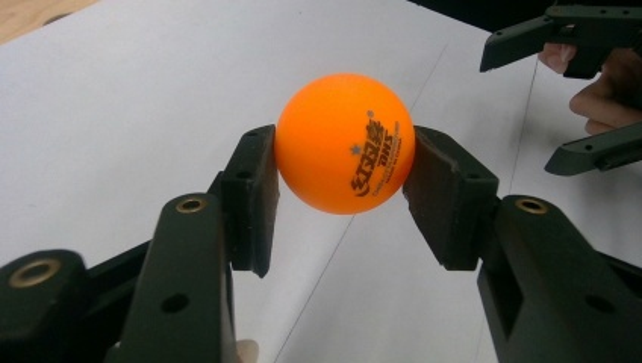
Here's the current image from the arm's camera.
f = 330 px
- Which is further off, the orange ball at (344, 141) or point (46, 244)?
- point (46, 244)
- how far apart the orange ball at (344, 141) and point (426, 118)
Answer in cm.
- 22.5 cm
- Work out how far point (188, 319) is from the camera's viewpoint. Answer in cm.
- 4.6 cm
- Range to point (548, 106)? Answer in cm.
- 31.0 cm
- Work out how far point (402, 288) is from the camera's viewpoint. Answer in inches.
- 7.4 in
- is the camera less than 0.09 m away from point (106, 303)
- yep
